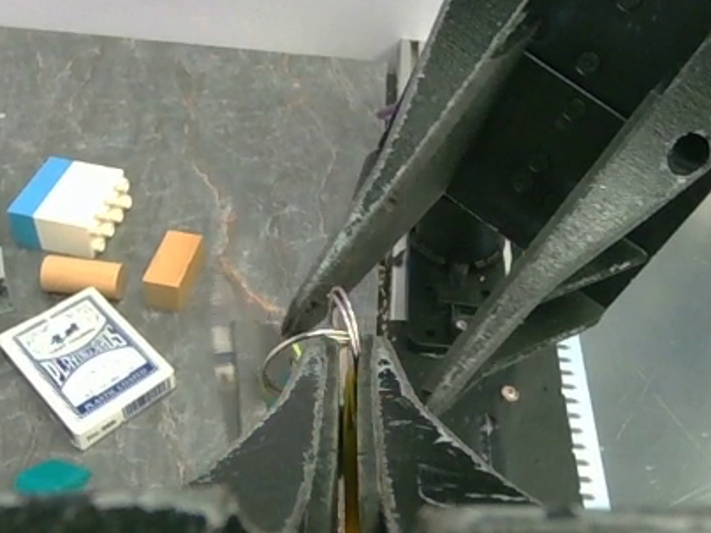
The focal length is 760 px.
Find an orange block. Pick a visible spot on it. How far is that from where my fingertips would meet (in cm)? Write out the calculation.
Where the fingertips would meet: at (350, 354), depth ≈ 14.9 cm
Orange block: at (169, 278), depth ≈ 48.8 cm
Ahead = object depth - fingertip depth = 48.8 - 14.9 = 33.9 cm
Right of the fingertips ≈ -12.0 cm
Down from the fingertips ≈ -0.6 cm
Distance = √(ahead² + right² + down²) = √(33.9² + (-12.0)² + (-0.6)²) = 36.0 cm
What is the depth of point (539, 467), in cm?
43.9
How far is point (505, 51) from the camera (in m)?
0.169
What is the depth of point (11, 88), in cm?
66.4
